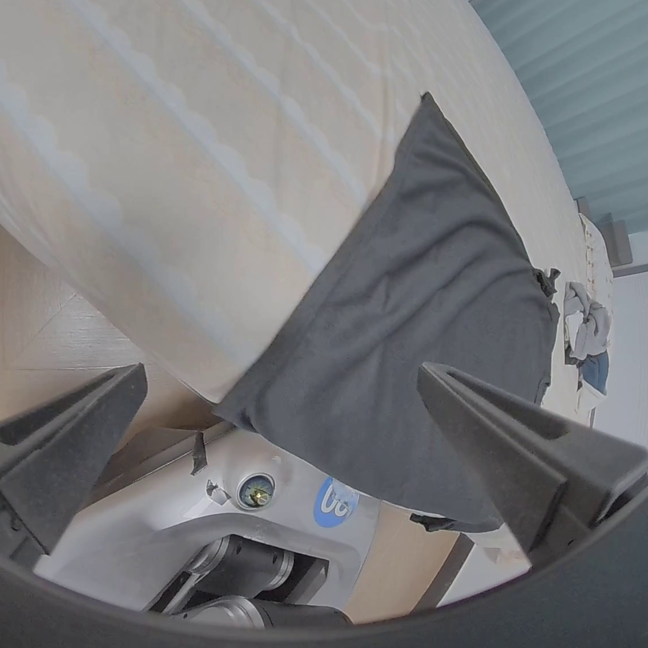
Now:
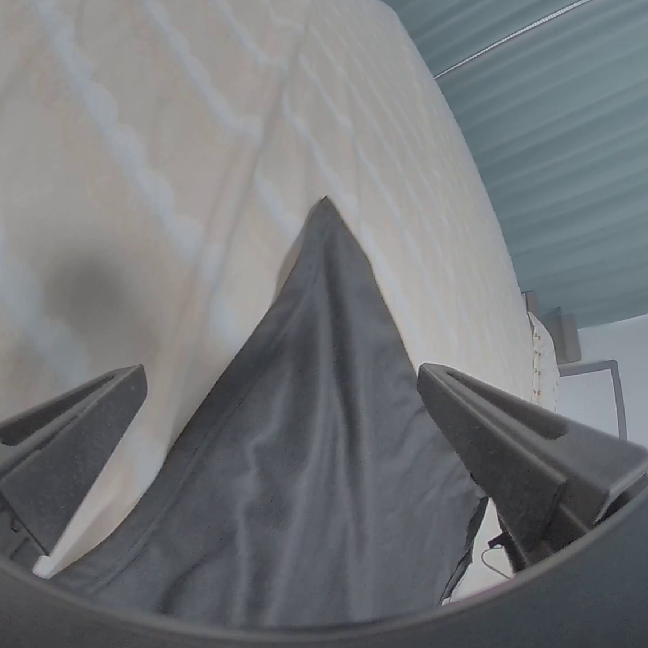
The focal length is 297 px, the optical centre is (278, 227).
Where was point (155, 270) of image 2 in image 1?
[366, 76]
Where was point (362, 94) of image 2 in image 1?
[418, 15]
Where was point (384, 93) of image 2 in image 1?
[431, 14]
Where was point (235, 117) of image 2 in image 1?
[369, 24]
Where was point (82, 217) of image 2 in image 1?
[338, 53]
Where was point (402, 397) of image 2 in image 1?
[475, 177]
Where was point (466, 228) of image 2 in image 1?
[505, 114]
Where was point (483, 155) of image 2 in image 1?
[520, 69]
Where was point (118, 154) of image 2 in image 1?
[339, 33]
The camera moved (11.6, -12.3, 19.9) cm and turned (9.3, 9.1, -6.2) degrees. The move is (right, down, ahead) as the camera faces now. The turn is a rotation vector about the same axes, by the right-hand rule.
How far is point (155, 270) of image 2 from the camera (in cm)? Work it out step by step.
In image 1: (366, 76)
Lens distortion: too large to triangulate
Depth by eye: about 12.8 cm
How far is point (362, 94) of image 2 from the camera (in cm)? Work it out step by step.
In image 1: (418, 15)
Lens distortion: too large to triangulate
Depth by eye: about 35.6 cm
